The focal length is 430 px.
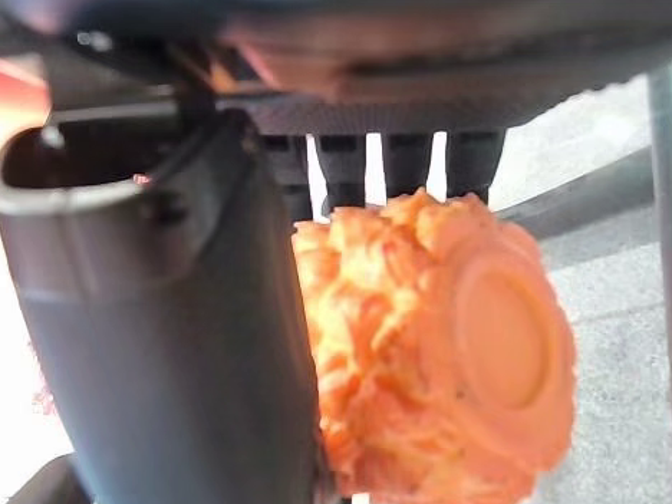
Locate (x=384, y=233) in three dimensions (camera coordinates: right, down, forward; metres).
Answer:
(0.010, -0.004, 0.089)

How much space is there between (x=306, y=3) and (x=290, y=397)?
46 millimetres

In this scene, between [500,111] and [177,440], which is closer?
[177,440]

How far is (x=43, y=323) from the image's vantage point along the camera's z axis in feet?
0.122

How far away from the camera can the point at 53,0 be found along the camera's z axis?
40 millimetres

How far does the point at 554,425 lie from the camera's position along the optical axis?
0.286ft

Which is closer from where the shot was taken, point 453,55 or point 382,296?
point 453,55

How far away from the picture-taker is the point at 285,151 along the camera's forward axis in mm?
97

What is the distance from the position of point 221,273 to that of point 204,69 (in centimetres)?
2.5

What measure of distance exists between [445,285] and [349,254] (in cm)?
2.1

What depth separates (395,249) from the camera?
8.6 centimetres

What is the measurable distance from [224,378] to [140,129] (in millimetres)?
25

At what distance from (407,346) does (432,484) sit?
25mm

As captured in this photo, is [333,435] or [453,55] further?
[333,435]

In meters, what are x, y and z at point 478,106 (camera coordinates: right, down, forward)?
(0.024, -0.024, 0.072)

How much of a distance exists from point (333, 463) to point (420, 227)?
48 millimetres

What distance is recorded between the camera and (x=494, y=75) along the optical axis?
0.053 m

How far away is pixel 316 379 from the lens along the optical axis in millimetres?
73

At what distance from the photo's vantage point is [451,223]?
0.290 feet

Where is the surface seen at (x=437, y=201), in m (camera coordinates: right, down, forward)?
(0.022, -0.011, 0.095)

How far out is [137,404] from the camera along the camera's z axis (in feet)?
0.130
